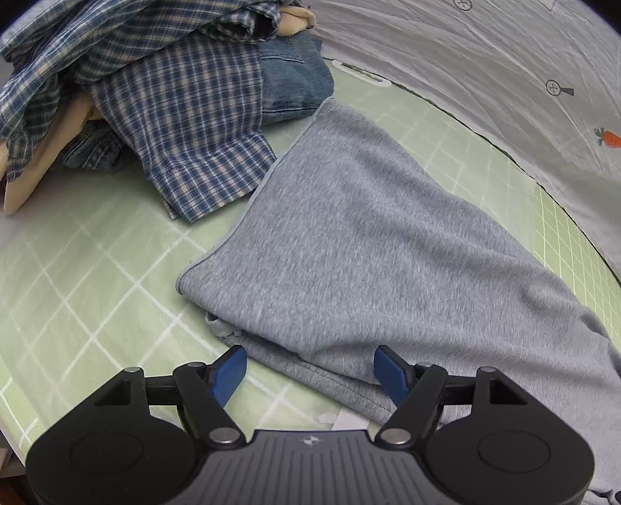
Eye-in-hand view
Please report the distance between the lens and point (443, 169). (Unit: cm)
28.9 centimeters.

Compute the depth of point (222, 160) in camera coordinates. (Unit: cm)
20.1 centimeters.

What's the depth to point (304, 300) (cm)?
16.8 centimeters.

